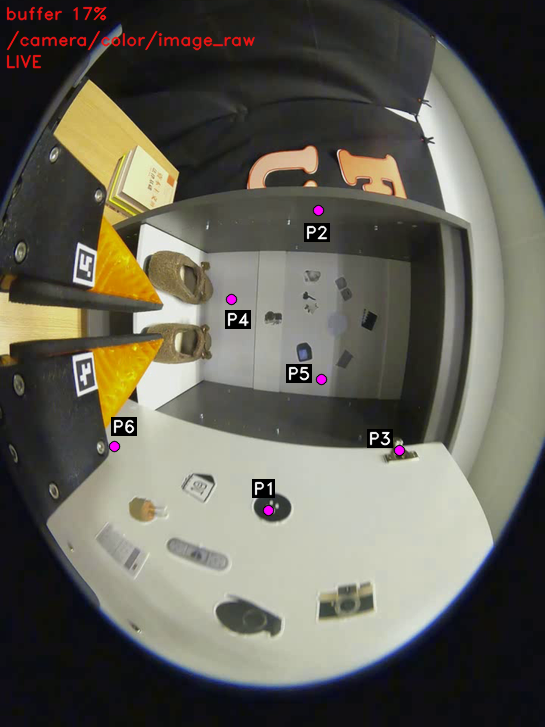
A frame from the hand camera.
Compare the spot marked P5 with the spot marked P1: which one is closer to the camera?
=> The nearer one is the spot marked P1.
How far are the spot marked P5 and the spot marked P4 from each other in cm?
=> Somewhere around 30.9 cm.
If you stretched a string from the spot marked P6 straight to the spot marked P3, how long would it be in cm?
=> Around 42.2 cm.
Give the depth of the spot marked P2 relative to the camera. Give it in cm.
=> It's roughly 28.4 cm from the lens.
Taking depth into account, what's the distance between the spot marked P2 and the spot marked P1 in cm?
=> roughly 35.8 cm
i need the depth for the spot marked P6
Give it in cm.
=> Looks like 23.6 cm.
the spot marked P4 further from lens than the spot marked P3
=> yep
